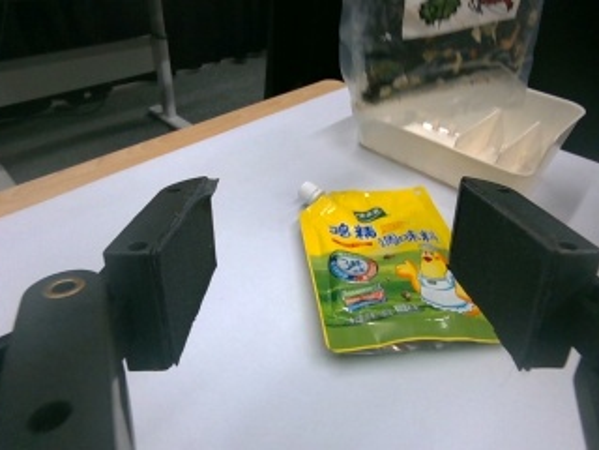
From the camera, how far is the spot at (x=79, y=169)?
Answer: 47.8 cm
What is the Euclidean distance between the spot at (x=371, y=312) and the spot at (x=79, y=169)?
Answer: 38.2 cm
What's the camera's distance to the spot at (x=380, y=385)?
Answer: 27.4 cm
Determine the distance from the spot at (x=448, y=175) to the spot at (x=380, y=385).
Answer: 27.6 cm
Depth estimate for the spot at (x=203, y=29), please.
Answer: 239.0 cm
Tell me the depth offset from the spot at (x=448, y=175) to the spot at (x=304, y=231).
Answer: -9.2 cm
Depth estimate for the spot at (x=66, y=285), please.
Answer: 7.3 cm
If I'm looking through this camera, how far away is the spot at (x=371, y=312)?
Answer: 29.8 cm
